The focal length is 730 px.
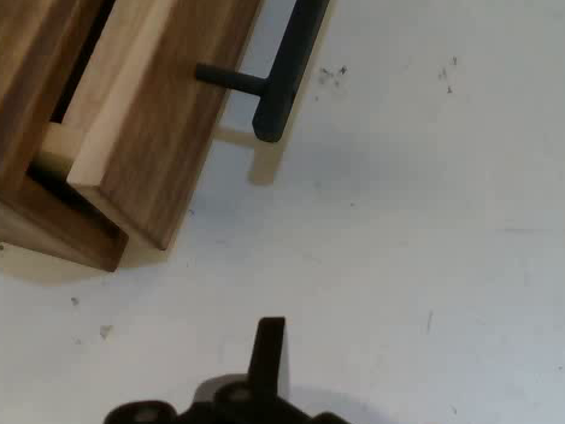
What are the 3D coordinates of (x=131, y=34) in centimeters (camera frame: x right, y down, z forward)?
(-7.3, -8.6, 35.7)

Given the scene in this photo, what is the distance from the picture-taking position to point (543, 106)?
437 mm

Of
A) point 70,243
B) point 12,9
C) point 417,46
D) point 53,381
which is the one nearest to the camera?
point 12,9

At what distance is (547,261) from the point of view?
0.41 meters

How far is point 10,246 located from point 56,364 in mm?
82

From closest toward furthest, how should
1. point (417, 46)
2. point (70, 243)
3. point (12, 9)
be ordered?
1. point (12, 9)
2. point (70, 243)
3. point (417, 46)

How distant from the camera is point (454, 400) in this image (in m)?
0.39

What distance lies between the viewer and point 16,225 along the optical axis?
1.242ft

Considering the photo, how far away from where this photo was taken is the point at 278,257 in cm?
43.2

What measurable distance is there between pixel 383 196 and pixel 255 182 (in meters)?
0.08

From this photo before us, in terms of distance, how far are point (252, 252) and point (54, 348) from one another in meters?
0.13

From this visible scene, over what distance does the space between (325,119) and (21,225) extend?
0.19m

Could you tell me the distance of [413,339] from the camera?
40.4 centimetres

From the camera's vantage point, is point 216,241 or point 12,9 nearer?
point 12,9

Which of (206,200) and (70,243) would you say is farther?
(206,200)

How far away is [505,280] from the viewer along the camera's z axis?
0.41m

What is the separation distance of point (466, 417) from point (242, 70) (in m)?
0.26

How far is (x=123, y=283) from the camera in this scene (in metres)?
0.44

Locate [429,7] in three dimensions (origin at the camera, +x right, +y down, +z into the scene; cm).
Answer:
(9.6, -13.3, 47.2)

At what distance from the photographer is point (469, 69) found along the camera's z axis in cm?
45.3

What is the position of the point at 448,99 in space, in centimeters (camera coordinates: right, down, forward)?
(10.3, -7.0, 44.8)

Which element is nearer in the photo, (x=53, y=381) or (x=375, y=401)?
(x=375, y=401)

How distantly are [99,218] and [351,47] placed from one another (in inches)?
7.57
